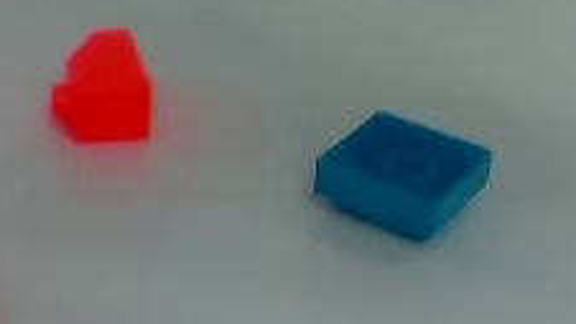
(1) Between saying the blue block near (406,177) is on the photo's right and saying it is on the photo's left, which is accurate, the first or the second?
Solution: the first
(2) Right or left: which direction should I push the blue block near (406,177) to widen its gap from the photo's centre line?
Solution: right
